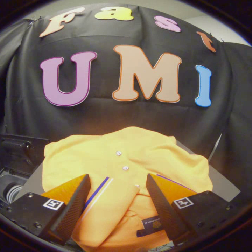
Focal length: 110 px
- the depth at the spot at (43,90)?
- 0.446 metres
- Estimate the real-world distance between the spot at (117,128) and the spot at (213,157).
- 0.839 metres
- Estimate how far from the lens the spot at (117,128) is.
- 0.554 metres
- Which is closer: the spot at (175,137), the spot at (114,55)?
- The spot at (114,55)
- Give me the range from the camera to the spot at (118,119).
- 0.534 metres
